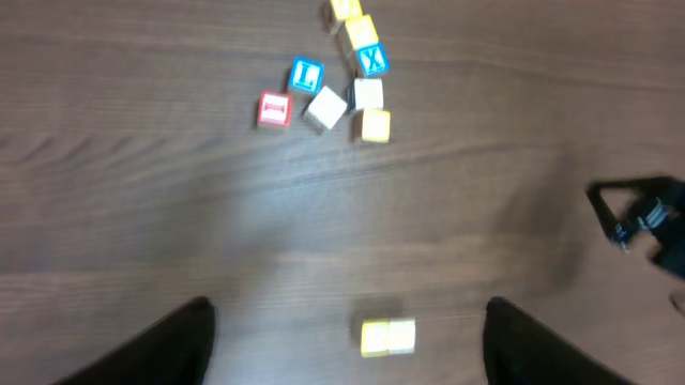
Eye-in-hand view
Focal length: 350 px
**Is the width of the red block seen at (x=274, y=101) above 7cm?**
no

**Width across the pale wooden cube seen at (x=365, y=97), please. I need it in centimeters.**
Looks like 3.5cm.

